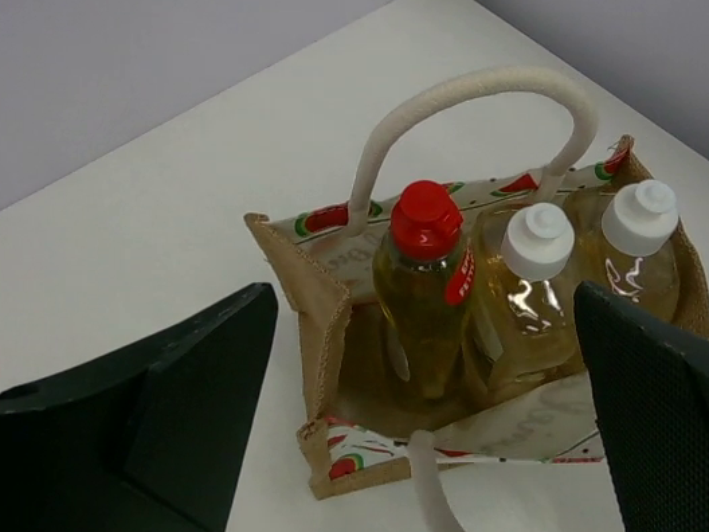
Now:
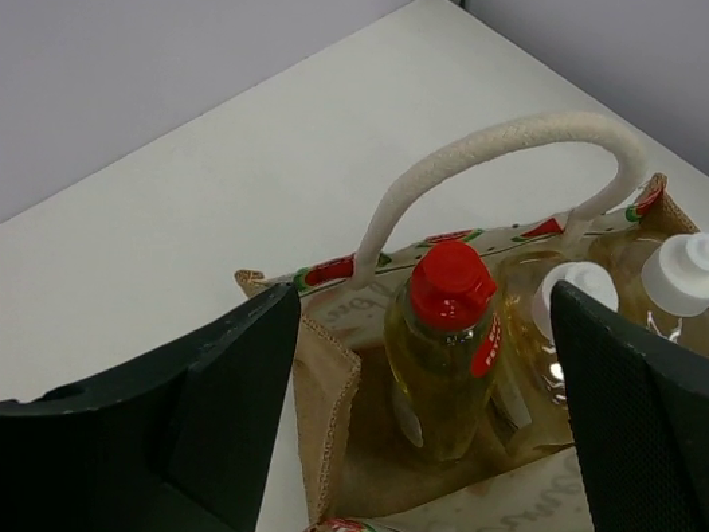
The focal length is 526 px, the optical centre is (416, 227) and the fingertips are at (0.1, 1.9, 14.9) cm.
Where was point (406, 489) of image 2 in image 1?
[398, 425]
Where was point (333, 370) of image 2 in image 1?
[326, 300]
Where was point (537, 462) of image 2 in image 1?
[516, 398]
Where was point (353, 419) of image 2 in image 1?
[348, 353]
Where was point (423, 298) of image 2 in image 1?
[402, 230]
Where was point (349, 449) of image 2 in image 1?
[344, 377]
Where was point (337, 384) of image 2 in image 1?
[330, 311]
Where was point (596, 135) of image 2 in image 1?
[542, 86]
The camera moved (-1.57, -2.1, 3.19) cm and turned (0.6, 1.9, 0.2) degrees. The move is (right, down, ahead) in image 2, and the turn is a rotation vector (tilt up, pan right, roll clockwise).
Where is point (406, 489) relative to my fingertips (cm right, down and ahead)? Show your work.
Match in image 1: (398, 425)
Lens distortion: small
Without the rotation = (398, 425) rotated by (-0.6, -1.9, -0.2) degrees = (381, 432)
Disparity in y = 432 - 489 = -57 px
Pixels from centre = 432 - 227 = 205 px
Depth = (focal length · move down - pixels from centre · move ahead) / disparity = (526 · (-2.1) - 205 · 3.19) / (-57) = (-1104.6 - 653.95) / (-57) = -1758.55 / (-57) = 30.9 cm
Right of the camera = (x - centre x) · depth / focal length = (406 - 416) · 30.9 / 526 = -0.6 cm
Down from the camera = (y - centre y) · depth / focal length = (489 - 227) · 30.9 / 526 = 15.4 cm
Offset = (right, down, depth) - fingertips = (-0.6, 15.4, 30.9) - (0.1, 1.9, 14.9) = (-0.7, 13.5, 16.0) cm
Between the fingers? no
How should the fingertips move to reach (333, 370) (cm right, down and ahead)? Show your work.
Match in image 1: (326, 300)
Lens distortion: small
Without the rotation = (326, 300) rotated by (-0.6, -1.9, -0.2) degrees = (308, 306)
Disparity in y = 306 - 370 = -64 px
Pixels from centre = 306 - 227 = 79 px
Depth = (focal length · move down - pixels from centre · move ahead) / disparity = (526 · (-2.1) - 79 · 3.19) / (-64) = (-1104.6 - 252.01) / (-64) = -1356.61 / (-64) = 21.2 cm
Right of the camera = (x - centre x) · depth / focal length = (333 - 416) · 21.2 / 526 = -3.3 cm
Down from the camera = (y - centre y) · depth / focal length = (370 - 227) · 21.2 / 526 = 5.8 cm
Offset = (right, down, depth) - fingertips = (-3.3, 5.8, 21.2) - (0.1, 1.9, 14.9) = (-3.4, 3.9, 6.3) cm
Between the fingers? no
